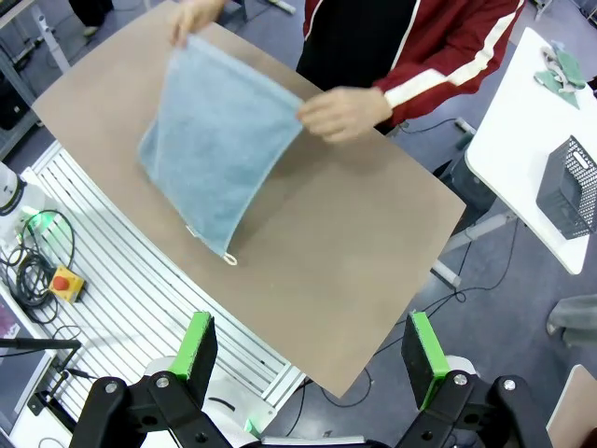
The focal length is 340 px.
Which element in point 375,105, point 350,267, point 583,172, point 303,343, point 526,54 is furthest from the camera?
point 526,54

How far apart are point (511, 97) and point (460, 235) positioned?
2.061 ft

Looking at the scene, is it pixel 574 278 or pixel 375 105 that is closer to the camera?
pixel 375 105

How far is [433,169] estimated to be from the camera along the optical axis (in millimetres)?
1920

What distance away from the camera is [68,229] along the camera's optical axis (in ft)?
2.67

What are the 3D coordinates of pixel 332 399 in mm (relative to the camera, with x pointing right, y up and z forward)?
(157, -822, 1487)

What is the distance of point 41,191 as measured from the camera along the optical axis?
803mm

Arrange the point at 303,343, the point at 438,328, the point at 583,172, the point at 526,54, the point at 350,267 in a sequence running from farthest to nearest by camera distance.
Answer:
1. the point at 438,328
2. the point at 526,54
3. the point at 583,172
4. the point at 350,267
5. the point at 303,343

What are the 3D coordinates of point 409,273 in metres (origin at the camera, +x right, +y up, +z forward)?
(0.258, -0.105, 0.769)

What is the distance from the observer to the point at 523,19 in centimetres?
280.1

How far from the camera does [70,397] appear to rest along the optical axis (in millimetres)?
687

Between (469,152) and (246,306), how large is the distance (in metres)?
0.77

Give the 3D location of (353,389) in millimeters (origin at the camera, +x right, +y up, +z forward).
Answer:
(259, -781, 1511)

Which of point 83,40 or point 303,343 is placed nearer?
point 303,343

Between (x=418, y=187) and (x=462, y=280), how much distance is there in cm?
115.5

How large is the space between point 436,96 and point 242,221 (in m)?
0.51

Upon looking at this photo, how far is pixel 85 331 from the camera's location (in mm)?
751

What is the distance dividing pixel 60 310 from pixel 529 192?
1456mm

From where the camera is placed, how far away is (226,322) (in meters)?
0.82

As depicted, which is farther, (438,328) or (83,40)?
(83,40)

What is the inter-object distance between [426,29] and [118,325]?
1.05 metres

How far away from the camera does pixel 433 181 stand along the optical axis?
2.800 feet

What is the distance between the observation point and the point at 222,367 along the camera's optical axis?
781 millimetres
